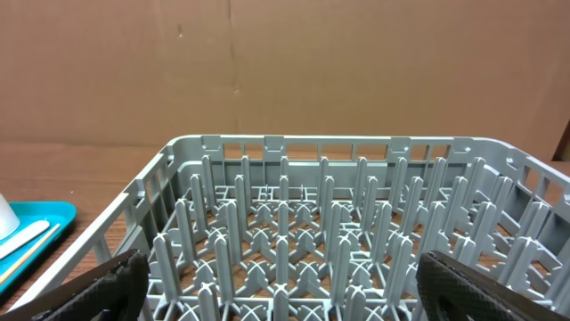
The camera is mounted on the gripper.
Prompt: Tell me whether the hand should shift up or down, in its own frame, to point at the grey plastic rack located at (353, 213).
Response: Down.

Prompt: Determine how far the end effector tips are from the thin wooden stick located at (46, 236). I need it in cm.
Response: 40.9 cm.

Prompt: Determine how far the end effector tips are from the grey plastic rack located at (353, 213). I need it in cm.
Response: 35.1 cm.

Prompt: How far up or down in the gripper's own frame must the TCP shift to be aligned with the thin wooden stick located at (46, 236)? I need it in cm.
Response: Down 17.0 cm.

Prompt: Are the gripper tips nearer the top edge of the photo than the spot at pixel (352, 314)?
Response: Yes.

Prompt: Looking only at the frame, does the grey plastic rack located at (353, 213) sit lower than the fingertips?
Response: No.

